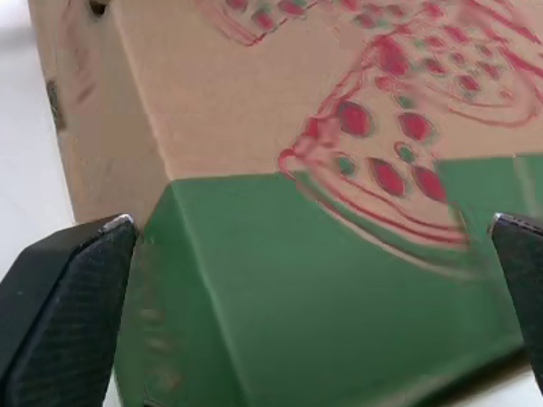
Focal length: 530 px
Prompt: which one closer to camera, the point at (163, 0) or the point at (378, 57)?
Response: The point at (163, 0) is nearer.

Prompt: does the camera sit more than 19 centimetres from the point at (409, 164)
Response: no

Prompt: What is the depth value of the point at (315, 101)? Round it.
Response: It's roughly 12 centimetres from the lens.

Prompt: How far into the scene is the point at (217, 361), counting from the camera? Round it.
Response: Somewhere near 9 centimetres.

Prompt: Would you say the point at (76, 266) sits under 13 centimetres away from the camera?
Response: yes

Prompt: Not the pixel distance, the real one: how far is the point at (163, 0) from the point at (378, 57)? Round it.
Response: Just about 6 centimetres.

Prompt: I need to know if the point at (463, 189) is closer than 29 centimetres to the camera.
Response: yes

Prompt: How far apart, point to point, are the point at (463, 189) and the point at (76, 266)? Round it.
Response: 9 centimetres

